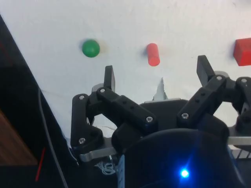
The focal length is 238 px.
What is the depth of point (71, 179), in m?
1.097
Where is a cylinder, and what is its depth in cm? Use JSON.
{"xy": [153, 54], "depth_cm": 57.8}
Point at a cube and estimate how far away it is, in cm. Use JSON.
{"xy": [243, 51], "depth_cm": 57.0}
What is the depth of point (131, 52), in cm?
63.4
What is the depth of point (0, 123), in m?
0.932
